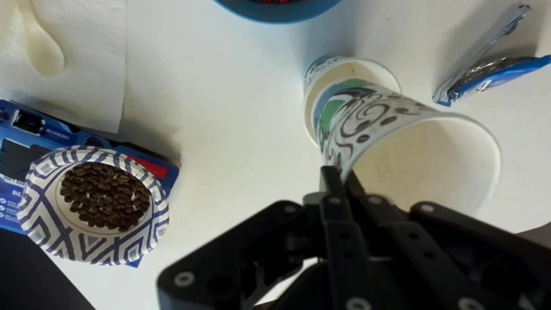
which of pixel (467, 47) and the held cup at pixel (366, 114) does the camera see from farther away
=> pixel (467, 47)
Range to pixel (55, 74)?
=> 13.8 inches
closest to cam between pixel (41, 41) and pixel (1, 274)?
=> pixel (41, 41)
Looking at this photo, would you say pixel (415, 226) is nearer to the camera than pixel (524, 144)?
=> yes
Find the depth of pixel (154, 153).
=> 15.2 inches
